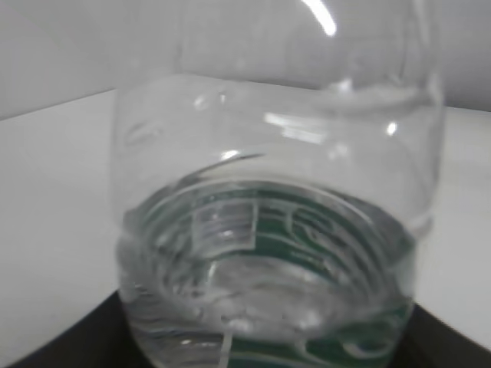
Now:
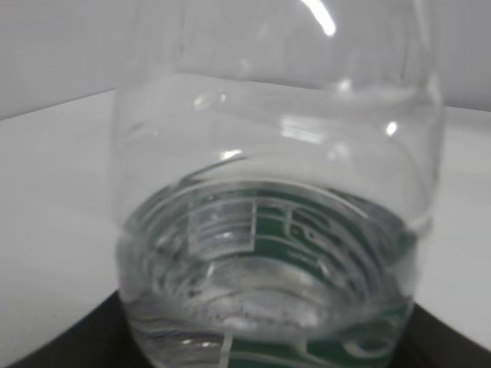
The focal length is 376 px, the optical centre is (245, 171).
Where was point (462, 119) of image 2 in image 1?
[461, 119]
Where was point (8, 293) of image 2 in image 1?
[8, 293]
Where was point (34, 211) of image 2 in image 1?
[33, 212]
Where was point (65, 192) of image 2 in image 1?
[64, 192]
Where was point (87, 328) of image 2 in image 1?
on the gripper
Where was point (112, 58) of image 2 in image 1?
[111, 58]
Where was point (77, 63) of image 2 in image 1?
[76, 63]
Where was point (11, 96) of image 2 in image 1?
[9, 96]
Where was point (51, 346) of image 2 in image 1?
on the gripper
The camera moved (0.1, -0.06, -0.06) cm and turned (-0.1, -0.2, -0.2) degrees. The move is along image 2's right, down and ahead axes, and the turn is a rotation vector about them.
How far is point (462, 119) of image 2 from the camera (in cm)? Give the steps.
In image 1: (461, 119)
Lens distortion: small
With the camera's turn undone = (461, 119) rotated by (0.1, 0.2, 0.2) degrees = (463, 119)
Disparity in x = 463 - 462 = 1 px, too small to triangulate
Estimated depth ≈ 54.2 cm
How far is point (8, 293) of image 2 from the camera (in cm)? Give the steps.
In image 1: (8, 293)
Lens distortion: small
With the camera's turn undone = (8, 293) rotated by (0.1, 0.2, 0.2) degrees = (10, 291)
Disparity in x = 10 - 8 = 2 px, too small to triangulate
Estimated depth ≈ 18.8 cm
